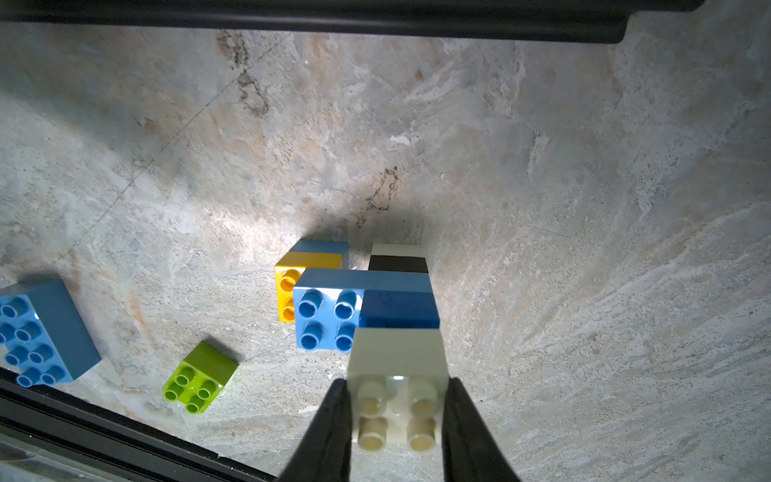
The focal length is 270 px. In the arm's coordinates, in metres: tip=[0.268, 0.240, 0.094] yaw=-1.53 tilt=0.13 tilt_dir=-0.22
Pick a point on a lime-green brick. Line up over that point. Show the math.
Lime-green brick: at (199, 378)
Where the gripper would land: (394, 392)
Offset right in the picture ≈ -0.134 m
Offset up in the picture ≈ -0.072 m (measured parallel to the ground, though from here the point appears above the landing spot)
Picture right, in the arm's axes = (cos(yaw), sin(yaw)) = (cos(-1.53), sin(-1.53)) = (0.041, -0.999)
Picture up, in the arm's axes = (-sin(yaw), cos(yaw)) = (0.999, 0.041)
Move = offset right × picture right + offset up × picture up = -0.134 × (0.041, -0.999) + (-0.072) × (0.999, 0.041) = (-0.077, 0.131) m
Target = tip + move = (0.268, 0.240) + (-0.077, 0.131) = (0.191, 0.371) m
Length of the move = √((-0.077)² + 0.131²) = 0.152 m
Already lined up (within 0.02 m)? 0.152 ≥ 0.02, so no
